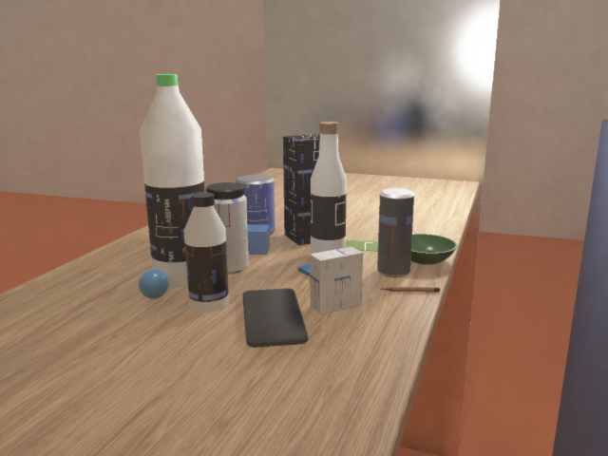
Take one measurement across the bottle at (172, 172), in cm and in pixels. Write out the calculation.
Physical size ≈ 31.0 cm
Endpoints: (166, 74), (180, 286)
Size in the image = √((180 − 166)² + (286 − 74)²) = 212 px
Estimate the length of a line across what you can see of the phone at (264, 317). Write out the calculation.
Physical size ≈ 7.6 cm
Endpoints: (244, 319), (302, 315)
Size in the image = √((302 − 244)² + (319 − 315)²) = 58 px
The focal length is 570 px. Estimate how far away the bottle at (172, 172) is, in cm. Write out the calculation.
Distance = focal length × physical size / size in the image = 570 × 31.0 / 212 = 83.3 cm
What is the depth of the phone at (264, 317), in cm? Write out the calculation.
Distance = focal length × physical size / size in the image = 570 × 7.6 / 58 = 74.7 cm
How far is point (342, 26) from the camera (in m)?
1.553
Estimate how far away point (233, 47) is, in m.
4.266
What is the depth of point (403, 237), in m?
0.872
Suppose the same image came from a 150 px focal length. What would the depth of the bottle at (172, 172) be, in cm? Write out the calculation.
Distance = focal length × physical size / size in the image = 150 × 31.0 / 212 = 21.9 cm
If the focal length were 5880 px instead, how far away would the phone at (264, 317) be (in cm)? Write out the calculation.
Distance = focal length × physical size / size in the image = 5880 × 7.6 / 58 = 770.5 cm
